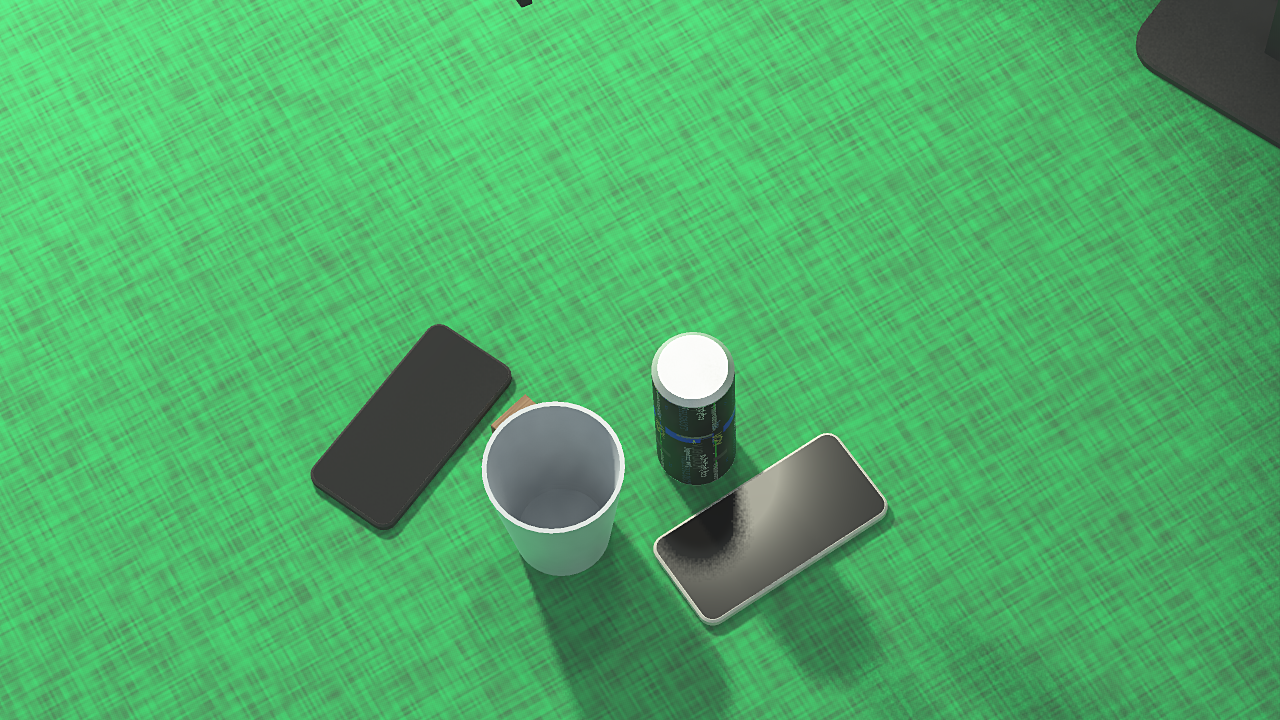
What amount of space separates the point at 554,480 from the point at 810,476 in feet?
0.558

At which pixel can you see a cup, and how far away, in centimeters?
(555, 484), 225.1 centimeters

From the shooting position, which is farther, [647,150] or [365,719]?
[647,150]

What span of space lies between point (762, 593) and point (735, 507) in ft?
0.206

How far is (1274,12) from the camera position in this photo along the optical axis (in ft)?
7.832

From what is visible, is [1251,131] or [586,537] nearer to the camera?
[586,537]

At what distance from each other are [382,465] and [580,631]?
6.98 inches

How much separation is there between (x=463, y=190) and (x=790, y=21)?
0.265 m

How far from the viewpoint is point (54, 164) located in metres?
2.379

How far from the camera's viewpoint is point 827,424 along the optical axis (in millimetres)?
2275

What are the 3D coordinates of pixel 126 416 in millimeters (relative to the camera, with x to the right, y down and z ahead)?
(-348, 38, 2294)

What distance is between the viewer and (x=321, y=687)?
7.241 feet

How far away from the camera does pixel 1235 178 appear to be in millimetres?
2344

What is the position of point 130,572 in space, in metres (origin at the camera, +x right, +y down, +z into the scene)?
(-0.338, 0.141, 2.246)

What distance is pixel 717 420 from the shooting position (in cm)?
217.0

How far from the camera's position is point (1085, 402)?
2275 mm

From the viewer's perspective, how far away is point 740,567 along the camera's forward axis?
87.56 inches
